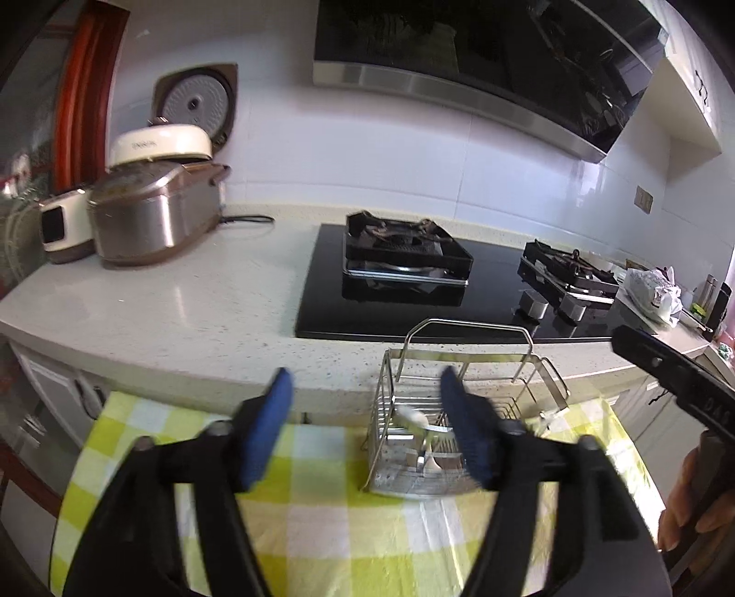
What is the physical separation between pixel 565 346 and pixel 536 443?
37.1cm

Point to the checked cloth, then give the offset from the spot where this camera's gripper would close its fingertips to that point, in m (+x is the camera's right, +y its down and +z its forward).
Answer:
(322, 528), offset (-0.041, 0.179, 0.072)

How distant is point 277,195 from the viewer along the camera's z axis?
71.8cm

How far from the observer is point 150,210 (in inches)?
13.88

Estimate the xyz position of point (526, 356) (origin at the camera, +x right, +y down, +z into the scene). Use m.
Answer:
(0.153, 0.052, 0.237)

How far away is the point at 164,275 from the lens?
0.388 meters

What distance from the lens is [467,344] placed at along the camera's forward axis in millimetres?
328

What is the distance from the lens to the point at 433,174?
28.36 inches

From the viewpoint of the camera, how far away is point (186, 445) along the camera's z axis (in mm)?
66

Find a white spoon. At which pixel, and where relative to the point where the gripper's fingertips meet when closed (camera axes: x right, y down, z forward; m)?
(416, 419), offset (0.032, 0.039, 0.035)

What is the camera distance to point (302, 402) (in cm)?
25.4

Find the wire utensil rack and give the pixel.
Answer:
(463, 363)

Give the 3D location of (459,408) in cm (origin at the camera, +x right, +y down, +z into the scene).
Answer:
(3.4, 3.9, 9.5)

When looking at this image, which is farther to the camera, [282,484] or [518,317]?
[518,317]

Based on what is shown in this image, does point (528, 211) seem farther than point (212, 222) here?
Yes

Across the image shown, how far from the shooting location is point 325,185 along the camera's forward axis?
71.8 centimetres

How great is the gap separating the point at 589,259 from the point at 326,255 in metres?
0.950

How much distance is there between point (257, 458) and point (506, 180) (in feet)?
2.985

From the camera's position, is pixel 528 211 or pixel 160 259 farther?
pixel 528 211

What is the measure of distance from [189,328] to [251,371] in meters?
0.113
